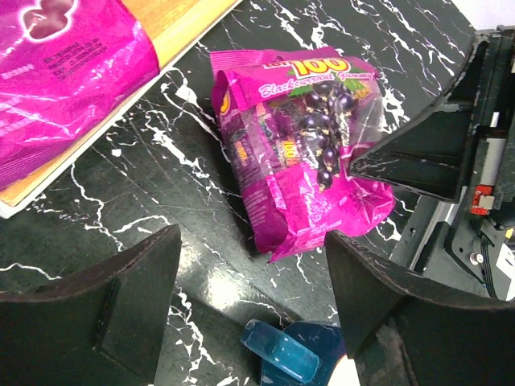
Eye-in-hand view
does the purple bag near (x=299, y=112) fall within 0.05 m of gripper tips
nope

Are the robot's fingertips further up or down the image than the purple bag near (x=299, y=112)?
down

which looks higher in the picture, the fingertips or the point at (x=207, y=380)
the fingertips

